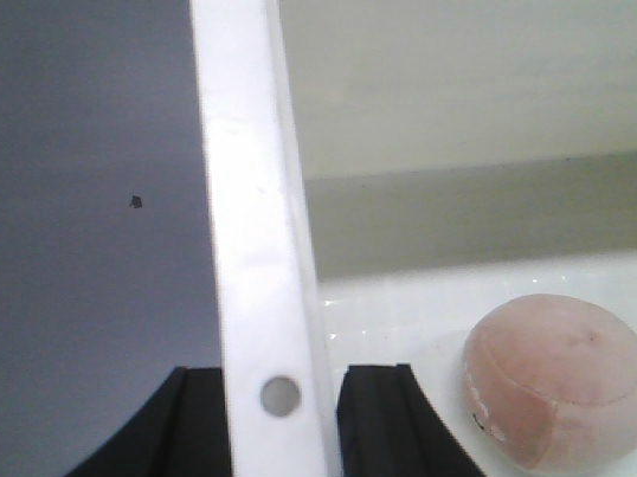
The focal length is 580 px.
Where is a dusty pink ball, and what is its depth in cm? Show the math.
Location: (564, 390)
Edge pixels: (563, 296), (563, 471)
Apparent size = 471 - 296 = 175 px
True size ~ 7.5 cm
Distance from the camera = focal length * true size / apparent size = 580 * 7.5 / 175 = 24.9 cm
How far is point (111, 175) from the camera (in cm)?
136.3
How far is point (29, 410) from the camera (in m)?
1.15
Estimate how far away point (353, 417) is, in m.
0.09
